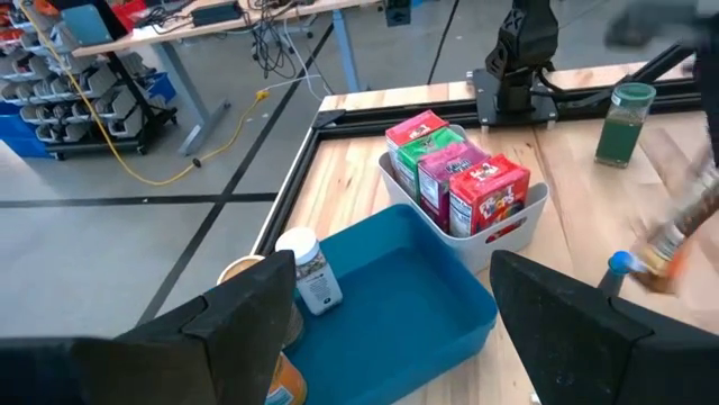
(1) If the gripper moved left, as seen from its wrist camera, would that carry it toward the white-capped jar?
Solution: Yes
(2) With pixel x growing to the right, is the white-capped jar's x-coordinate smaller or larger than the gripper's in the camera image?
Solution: Smaller
